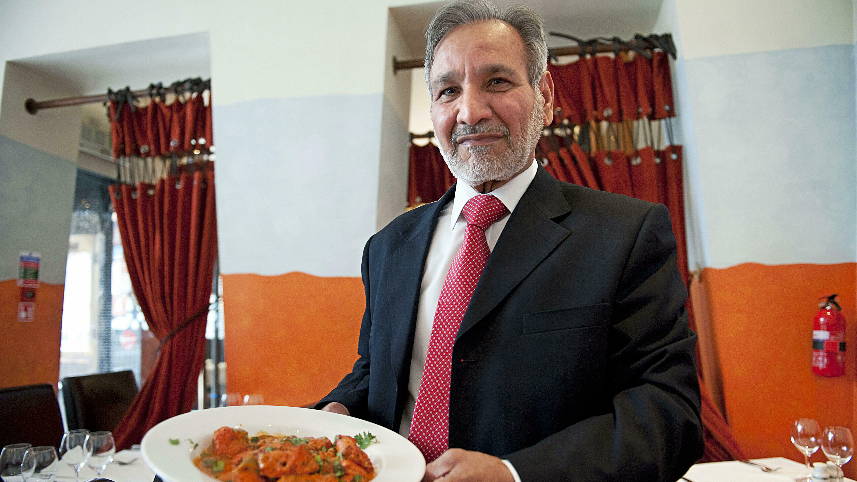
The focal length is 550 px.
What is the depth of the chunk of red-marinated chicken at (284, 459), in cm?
71.3
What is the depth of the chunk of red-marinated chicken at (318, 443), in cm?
81.3
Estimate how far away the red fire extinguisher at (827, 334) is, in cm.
215.2
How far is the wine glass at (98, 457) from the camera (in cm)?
166.8
